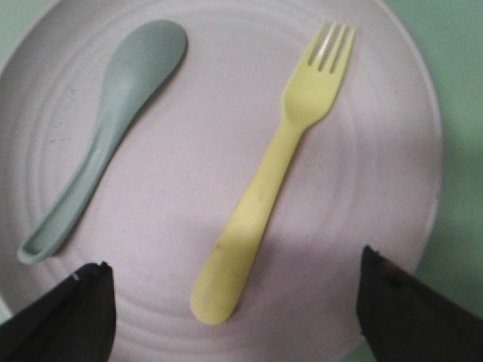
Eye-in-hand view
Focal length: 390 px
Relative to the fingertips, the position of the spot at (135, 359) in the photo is lower.
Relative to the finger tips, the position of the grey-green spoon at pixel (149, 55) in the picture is higher.
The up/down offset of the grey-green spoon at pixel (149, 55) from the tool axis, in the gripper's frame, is 0.06 m up.
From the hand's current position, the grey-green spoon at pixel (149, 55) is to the left.
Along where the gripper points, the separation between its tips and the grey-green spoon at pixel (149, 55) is 0.13 m.
